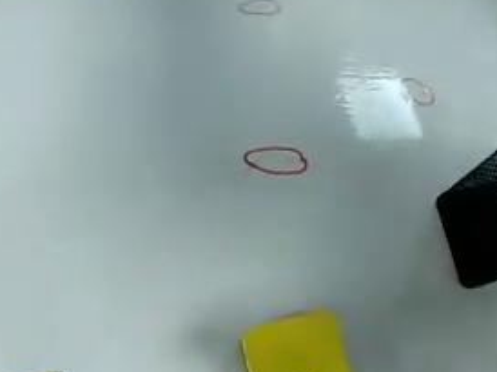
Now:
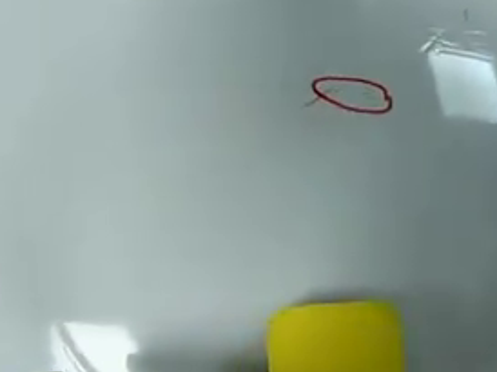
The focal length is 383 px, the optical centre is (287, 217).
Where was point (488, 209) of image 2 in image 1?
[393, 230]
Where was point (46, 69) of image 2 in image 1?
[21, 159]
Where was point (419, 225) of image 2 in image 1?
[341, 252]
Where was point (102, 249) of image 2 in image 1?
[102, 306]
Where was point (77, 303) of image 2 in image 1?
[88, 352]
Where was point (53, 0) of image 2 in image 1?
[14, 92]
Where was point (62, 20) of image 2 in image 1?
[27, 112]
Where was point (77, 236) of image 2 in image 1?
[79, 299]
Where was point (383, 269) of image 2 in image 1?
[318, 289]
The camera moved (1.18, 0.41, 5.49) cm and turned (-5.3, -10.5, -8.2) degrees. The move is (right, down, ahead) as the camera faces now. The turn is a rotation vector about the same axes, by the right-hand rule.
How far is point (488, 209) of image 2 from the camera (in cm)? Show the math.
In image 1: (393, 230)
Lens distortion: too large to triangulate
Depth by eye ≈ 17.3 cm
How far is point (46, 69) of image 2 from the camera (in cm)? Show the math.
In image 1: (21, 159)
Lens distortion: too large to triangulate
Depth by eye ≈ 18.1 cm
